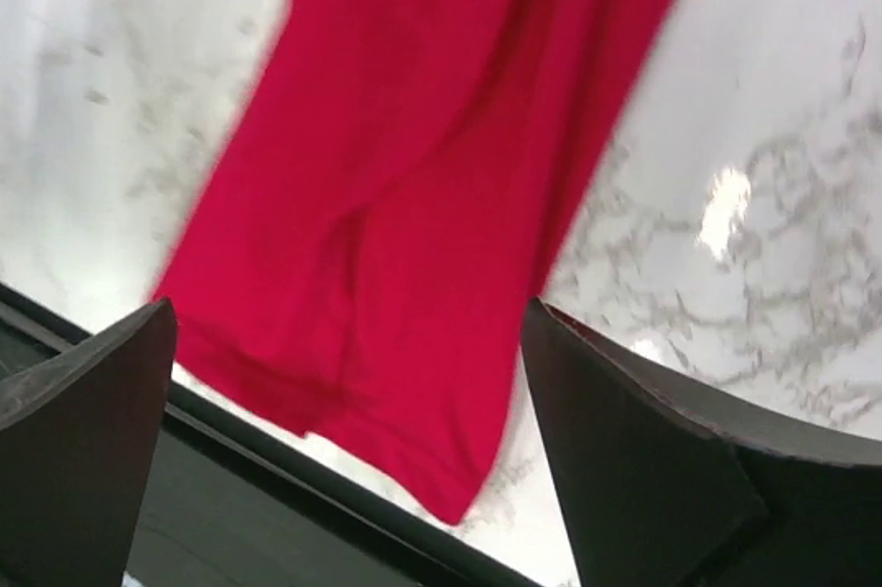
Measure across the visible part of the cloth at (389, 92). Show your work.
Physical size ≈ 14.4 cm
Edges: (275, 46), (592, 175)
Size in the image = √((592 - 275)² + (175 - 46)²) = 342 px
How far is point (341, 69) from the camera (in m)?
0.270
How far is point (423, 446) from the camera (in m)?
0.292
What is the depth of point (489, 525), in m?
0.297
